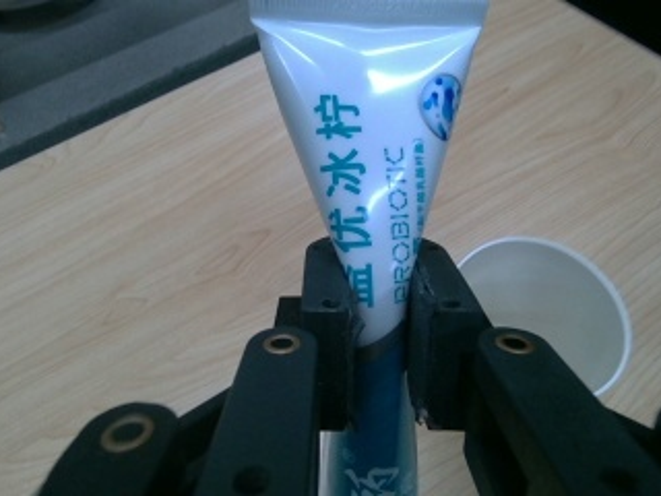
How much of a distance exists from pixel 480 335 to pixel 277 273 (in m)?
0.248

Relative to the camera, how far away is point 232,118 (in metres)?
0.397

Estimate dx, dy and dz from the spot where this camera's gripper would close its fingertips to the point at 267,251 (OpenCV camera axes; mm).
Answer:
(-54, -5, 212)

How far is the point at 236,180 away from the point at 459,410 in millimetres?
306

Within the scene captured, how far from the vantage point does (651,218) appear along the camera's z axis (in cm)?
32.1

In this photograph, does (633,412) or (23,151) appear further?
(23,151)

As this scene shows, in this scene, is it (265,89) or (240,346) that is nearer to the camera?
(240,346)

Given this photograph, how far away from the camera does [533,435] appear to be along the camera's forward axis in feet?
0.179

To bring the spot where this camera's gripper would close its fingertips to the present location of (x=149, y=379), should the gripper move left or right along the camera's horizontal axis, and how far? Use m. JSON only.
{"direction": "left", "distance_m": 0.123}

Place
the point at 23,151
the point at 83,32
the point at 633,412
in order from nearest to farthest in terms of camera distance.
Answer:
the point at 633,412
the point at 23,151
the point at 83,32

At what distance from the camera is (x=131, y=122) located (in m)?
0.401

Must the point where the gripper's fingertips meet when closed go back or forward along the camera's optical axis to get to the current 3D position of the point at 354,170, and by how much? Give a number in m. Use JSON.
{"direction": "back", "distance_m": 0.034}

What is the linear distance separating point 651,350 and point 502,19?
0.339 meters

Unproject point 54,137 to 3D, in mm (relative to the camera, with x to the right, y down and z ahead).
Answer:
(-807, -324, 1297)

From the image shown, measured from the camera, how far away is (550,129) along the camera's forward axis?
369mm

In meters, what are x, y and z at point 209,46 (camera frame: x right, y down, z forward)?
(-0.391, -0.651, 1.440)

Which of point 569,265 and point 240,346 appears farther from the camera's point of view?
point 240,346

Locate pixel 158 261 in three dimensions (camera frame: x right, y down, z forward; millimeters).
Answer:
(-126, 10, 326)

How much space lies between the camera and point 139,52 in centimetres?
144.4

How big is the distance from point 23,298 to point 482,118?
1.254 ft

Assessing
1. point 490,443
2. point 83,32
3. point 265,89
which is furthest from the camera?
point 83,32

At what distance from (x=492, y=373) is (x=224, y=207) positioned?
304 millimetres

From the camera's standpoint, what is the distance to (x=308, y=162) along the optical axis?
0.082m

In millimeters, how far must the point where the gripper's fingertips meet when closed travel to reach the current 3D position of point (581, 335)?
148

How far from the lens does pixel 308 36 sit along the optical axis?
75mm

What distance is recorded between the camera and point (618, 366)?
6.83 inches

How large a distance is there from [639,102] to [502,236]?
0.189 metres
